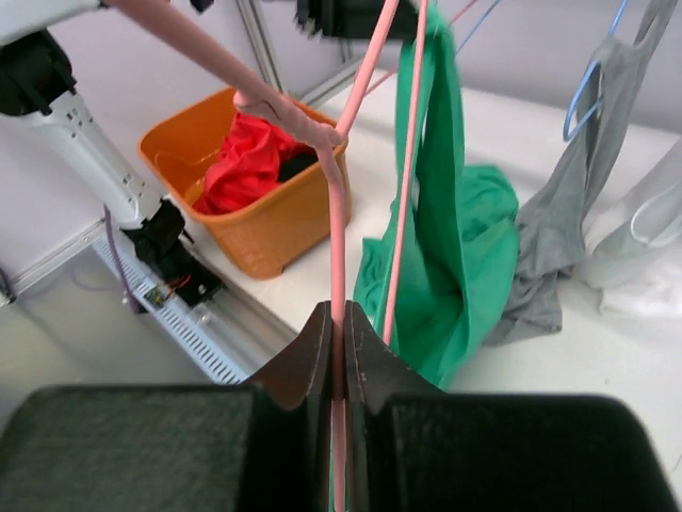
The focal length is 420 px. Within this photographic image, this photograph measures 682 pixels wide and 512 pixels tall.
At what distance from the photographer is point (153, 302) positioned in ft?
2.355

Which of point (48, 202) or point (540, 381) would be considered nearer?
point (540, 381)

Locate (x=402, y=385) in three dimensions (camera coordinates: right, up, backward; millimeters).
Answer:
(11, -23, -78)

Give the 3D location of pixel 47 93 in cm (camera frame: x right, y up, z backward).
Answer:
(-34.3, 19.5, -47.8)

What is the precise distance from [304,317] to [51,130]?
1.332 ft

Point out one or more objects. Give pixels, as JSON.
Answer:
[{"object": "hanger", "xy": [339, 213]}]

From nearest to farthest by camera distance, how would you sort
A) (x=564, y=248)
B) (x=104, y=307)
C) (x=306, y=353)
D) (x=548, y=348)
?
1. (x=306, y=353)
2. (x=564, y=248)
3. (x=548, y=348)
4. (x=104, y=307)

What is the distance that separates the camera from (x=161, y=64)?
0.854m

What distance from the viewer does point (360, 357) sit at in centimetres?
9.2

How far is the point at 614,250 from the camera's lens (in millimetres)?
461

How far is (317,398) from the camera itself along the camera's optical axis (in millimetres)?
67

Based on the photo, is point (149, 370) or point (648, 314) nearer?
point (648, 314)

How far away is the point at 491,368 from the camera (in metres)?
0.526

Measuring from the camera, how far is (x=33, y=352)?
0.706 meters

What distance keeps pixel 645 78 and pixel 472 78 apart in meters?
0.349

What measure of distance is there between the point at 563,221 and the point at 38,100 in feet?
2.015

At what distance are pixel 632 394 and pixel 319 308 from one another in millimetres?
503

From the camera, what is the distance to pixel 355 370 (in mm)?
85
